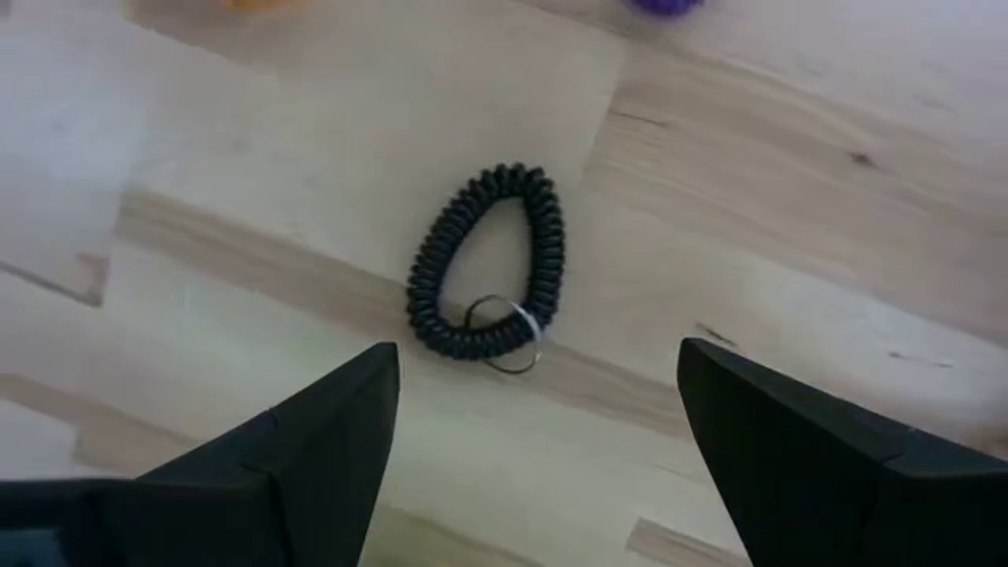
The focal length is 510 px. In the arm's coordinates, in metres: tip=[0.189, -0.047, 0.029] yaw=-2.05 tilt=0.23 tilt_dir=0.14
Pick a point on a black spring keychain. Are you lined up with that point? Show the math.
Black spring keychain: pixel (463, 344)
Spot straight below the gripper: (556, 320)
Offset right in the picture ≈ -0.026 m
Offset up in the picture ≈ -0.007 m
Picture right, in the arm's axes = (cos(yaw), sin(yaw)) = (cos(-2.05), sin(-2.05)) = (-0.461, -0.887)
Picture up, in the arm's axes = (-sin(yaw), cos(yaw)) = (0.887, -0.461)
Move = offset right × picture right + offset up × picture up = -0.026 × (-0.461, -0.887) + (-0.007) × (0.887, -0.461) = (0.006, 0.026) m
New position = tip + move = (0.189, -0.047) + (0.006, 0.026) = (0.195, -0.021) m
Distance to move = √(0.006² + 0.026²) = 0.027 m
Lined up (within 0.02 m)? 0.027 ≥ 0.02, so no
